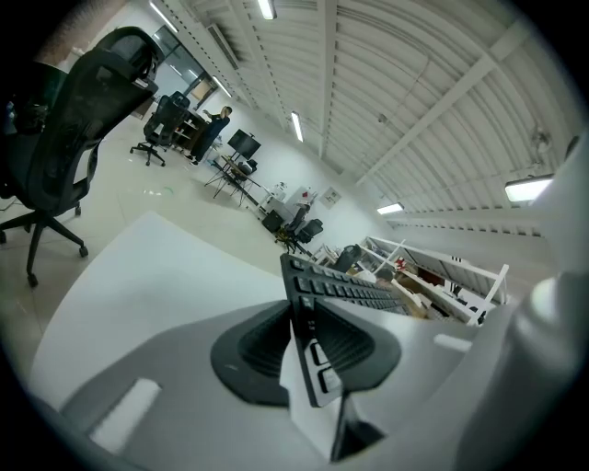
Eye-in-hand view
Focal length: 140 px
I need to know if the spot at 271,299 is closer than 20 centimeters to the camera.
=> Nope
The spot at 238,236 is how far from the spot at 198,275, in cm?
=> 196 centimeters
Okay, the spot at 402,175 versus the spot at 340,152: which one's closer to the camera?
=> The spot at 402,175
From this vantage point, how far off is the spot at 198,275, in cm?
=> 27 centimeters
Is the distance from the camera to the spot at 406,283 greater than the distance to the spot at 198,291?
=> Yep
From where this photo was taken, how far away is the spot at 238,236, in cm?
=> 210 centimeters
